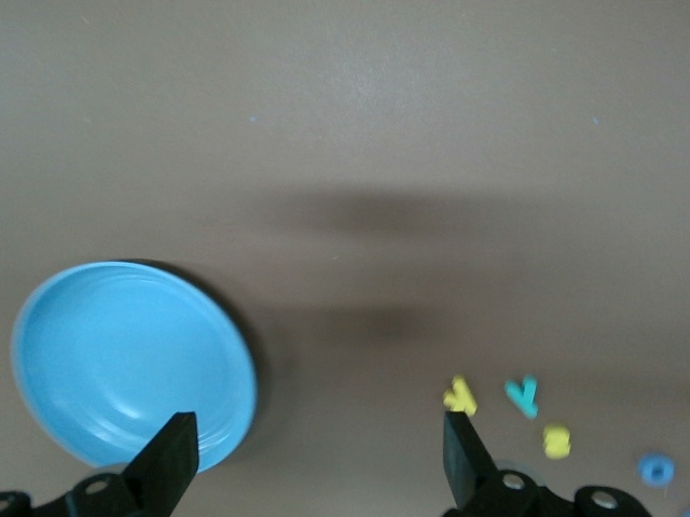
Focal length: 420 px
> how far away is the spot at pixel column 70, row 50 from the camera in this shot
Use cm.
I'd say 29.4 centimeters.
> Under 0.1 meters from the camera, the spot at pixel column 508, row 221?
No
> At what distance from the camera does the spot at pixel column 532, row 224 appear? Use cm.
The camera is 30.6 centimeters from the spot at pixel column 532, row 224.
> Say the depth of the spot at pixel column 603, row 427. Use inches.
Roughly 13.7 inches.
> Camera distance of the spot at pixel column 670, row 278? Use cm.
Around 31.0 centimeters.
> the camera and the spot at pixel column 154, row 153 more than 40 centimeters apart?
No
